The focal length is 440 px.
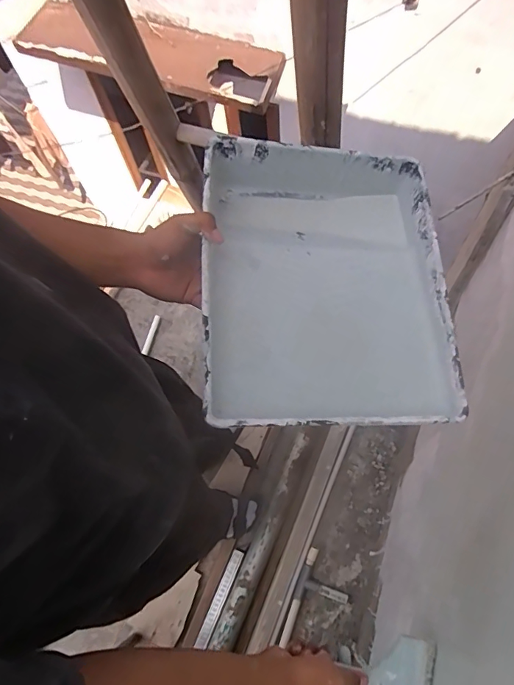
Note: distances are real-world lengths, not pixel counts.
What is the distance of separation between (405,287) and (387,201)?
16.9cm

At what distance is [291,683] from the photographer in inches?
16.88

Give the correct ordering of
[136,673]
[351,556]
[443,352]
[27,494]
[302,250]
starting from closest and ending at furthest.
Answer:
[27,494]
[136,673]
[443,352]
[302,250]
[351,556]

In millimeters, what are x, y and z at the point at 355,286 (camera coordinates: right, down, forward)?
(127, -70, 535)

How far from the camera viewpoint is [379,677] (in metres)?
0.515

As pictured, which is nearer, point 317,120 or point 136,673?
point 136,673

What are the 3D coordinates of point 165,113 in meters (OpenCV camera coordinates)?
(-0.156, -0.411, 0.821)

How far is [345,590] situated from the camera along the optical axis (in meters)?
1.203

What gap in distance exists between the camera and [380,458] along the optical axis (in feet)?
4.441

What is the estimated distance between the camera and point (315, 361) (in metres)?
0.482

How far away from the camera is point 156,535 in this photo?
407 mm

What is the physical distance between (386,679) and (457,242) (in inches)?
37.04

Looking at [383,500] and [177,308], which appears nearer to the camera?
[383,500]

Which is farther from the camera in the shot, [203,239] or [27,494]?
[203,239]

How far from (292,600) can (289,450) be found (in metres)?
0.404

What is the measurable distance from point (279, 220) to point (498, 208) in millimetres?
529

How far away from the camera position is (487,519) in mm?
781

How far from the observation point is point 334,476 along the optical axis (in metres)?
1.341

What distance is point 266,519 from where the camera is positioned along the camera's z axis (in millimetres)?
1256

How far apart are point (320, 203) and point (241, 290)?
0.207 metres

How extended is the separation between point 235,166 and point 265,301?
19.3cm

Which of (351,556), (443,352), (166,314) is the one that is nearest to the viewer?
(443,352)

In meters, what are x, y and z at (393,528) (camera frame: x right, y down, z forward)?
(0.364, 0.485, 1.095)
